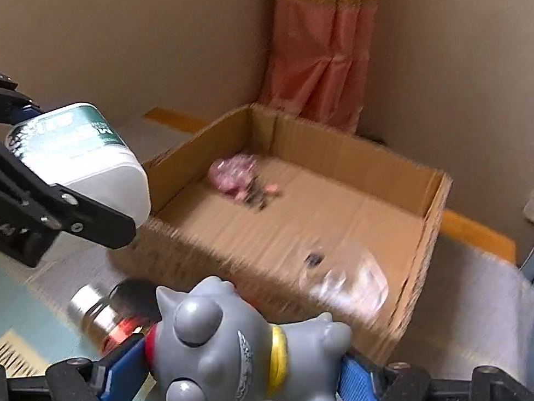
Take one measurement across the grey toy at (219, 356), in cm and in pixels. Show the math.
Real span ≈ 6.1 cm
Opposite edges: (149, 345), (339, 376)
Span in the image = √((339 − 149)² + (376 − 345)²) = 193 px
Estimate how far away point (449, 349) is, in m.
0.325
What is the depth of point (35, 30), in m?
0.407
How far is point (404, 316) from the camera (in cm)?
25.0
